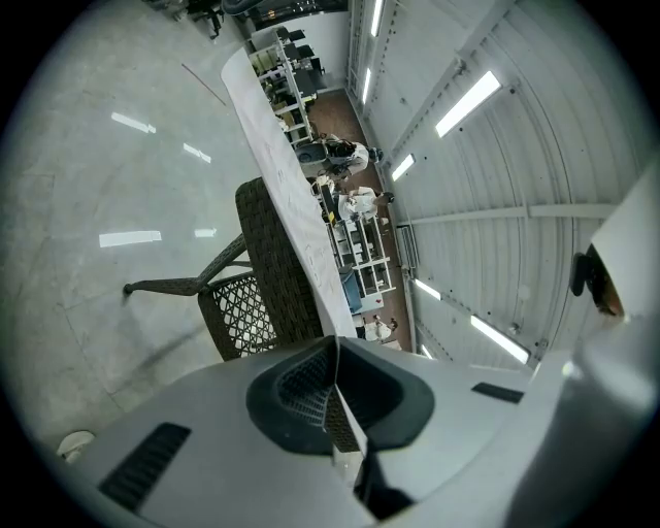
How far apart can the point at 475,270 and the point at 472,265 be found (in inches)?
4.84

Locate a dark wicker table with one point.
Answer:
[270,273]

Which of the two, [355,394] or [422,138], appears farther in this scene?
[422,138]

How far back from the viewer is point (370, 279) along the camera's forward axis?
5224 mm

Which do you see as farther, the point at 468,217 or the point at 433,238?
the point at 433,238

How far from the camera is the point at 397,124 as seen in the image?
3091mm

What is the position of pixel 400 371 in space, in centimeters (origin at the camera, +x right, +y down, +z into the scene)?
(3.4, 5.4, 6.4)

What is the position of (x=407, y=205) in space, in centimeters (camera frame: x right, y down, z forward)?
(238.6, -182.4, 446.6)

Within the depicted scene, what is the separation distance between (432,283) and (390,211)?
106.59 inches

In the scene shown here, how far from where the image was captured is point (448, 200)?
8.756 feet

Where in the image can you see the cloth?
(284, 197)

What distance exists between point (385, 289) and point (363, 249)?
5.361ft

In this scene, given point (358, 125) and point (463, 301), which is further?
point (358, 125)

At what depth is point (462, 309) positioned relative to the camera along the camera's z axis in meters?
2.899

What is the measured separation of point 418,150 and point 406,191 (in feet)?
4.558

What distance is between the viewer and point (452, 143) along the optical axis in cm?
192.5

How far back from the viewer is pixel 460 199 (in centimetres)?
231.5

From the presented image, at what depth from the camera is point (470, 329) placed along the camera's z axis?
101.85 inches

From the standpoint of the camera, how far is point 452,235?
2.884 m
